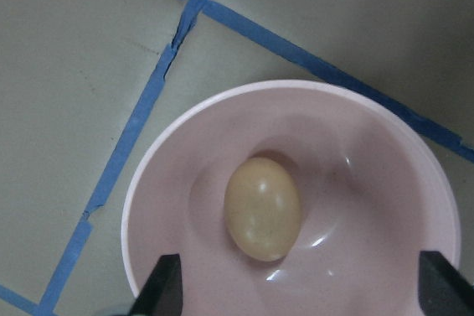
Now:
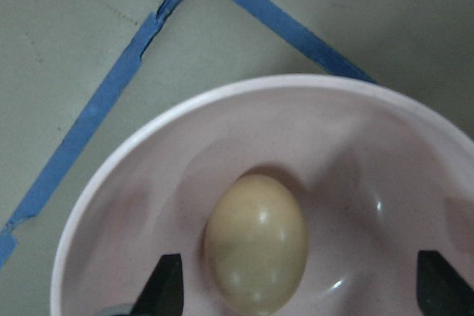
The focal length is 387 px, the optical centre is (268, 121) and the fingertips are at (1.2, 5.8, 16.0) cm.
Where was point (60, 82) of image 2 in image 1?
[109, 104]
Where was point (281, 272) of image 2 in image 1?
[281, 226]
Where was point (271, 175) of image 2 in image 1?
[269, 156]
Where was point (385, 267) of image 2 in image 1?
[366, 215]
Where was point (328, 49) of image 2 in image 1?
[304, 52]
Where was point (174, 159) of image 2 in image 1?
[195, 149]
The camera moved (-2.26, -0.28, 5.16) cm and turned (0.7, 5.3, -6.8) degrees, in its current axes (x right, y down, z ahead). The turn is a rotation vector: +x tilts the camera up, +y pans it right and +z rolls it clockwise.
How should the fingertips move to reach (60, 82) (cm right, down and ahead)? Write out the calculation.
Match in image 1: (109, 104)
Lens distortion: small
With the camera's turn undone = (109, 104) rotated by (-0.7, -5.3, 6.8) degrees = (69, 86)
Shift in x = 69 − 60 = 9 px, too small to triangulate
Depth ≈ 17.5 cm
Right of the camera = (x − centre x) × depth / focal length = (60 − 268) × 17.5 / 387 = -9.4 cm
Down from the camera = (y − centre y) × depth / focal length = (82 − 121) × 17.5 / 387 = -1.8 cm
From the fingertips = (right, down, depth) − fingertips = (-9.4, -1.8, 17.5) − (1.2, 5.8, 16.0) = (-10.6, -7.6, 1.5) cm
Would the fingertips close on that exact spot? no
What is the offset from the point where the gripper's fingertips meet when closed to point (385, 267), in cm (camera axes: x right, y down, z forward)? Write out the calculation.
Match in image 1: (366, 215)
Lens distortion: small
With the camera's turn undone = (366, 215) rotated by (-0.7, -5.3, 6.8) degrees = (317, 227)
Shift in x = 317 − 385 = -68 px
Pixels from centre = 317 − 268 = 49 px
Depth = (focal length × move right − pixels from centre × move ahead) / shift = (387 × (-2.26) − 49 × 5.16) / (-68) = (-874.62 − 252.84) / (-68) = -1127.46 / (-68) = 16.6 cm
Right of the camera = (x − centre x) × depth / focal length = (385 − 268) × 16.6 / 387 = 5.0 cm
Down from the camera = (y − centre y) × depth / focal length = (267 − 121) × 16.6 / 387 = 6.3 cm
From the fingertips = (right, down, depth) − fingertips = (5.0, 6.3, 16.6) − (1.2, 5.8, 16.0) = (3.8, 0.5, 0.6) cm
Would the fingertips close on that exact spot? maybe
